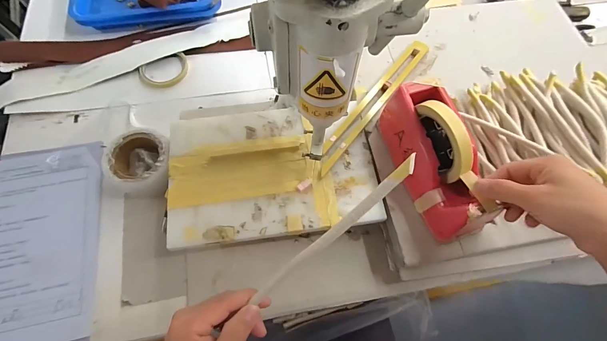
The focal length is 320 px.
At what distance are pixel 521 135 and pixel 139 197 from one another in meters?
0.575

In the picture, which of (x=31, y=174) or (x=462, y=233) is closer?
(x=462, y=233)

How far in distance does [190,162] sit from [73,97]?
0.934 ft

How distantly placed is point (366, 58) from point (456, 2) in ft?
0.953

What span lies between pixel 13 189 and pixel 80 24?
32.8cm

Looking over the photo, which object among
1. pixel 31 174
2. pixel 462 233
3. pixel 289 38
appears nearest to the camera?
pixel 289 38

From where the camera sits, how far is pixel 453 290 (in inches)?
46.79

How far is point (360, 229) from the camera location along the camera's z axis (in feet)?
1.620

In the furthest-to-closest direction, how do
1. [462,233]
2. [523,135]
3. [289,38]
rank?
1. [523,135]
2. [462,233]
3. [289,38]

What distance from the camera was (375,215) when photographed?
44.6 cm

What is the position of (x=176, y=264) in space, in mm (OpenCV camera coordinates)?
(-185, 137, 462)

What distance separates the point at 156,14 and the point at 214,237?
0.461 meters

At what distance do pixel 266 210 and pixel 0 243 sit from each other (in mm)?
389

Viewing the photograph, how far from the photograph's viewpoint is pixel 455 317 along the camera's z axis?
1.188 meters

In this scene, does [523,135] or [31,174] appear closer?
[523,135]

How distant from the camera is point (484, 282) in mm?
1161

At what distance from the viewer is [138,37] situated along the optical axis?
61.9 cm

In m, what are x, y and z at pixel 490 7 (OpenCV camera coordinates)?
(0.353, -0.308, 0.600)

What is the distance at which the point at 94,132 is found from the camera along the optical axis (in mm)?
530

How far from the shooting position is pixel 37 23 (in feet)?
2.002

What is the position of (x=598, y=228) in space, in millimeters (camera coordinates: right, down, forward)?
(254, 50, 273)

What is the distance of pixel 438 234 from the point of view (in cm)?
40.9

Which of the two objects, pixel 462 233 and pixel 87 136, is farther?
pixel 87 136
